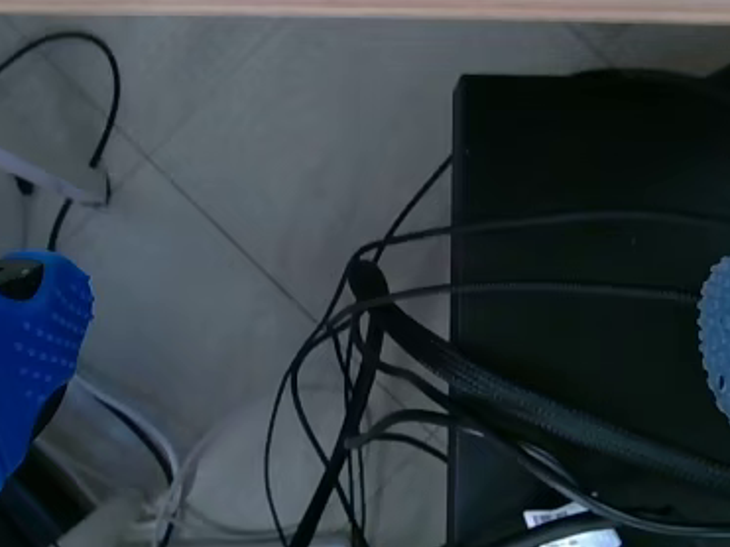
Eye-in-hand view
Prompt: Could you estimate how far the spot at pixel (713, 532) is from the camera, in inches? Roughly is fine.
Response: 13 inches

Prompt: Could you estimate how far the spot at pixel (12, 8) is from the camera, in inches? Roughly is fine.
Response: 6 inches

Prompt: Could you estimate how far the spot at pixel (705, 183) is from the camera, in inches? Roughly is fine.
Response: 15 inches

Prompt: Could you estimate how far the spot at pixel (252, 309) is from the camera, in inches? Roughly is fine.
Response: 34 inches

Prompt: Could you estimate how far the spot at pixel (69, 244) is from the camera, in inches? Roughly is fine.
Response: 34 inches

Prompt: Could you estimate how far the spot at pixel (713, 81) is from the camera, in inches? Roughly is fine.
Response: 15 inches

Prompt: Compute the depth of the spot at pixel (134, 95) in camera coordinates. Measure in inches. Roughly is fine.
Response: 34 inches

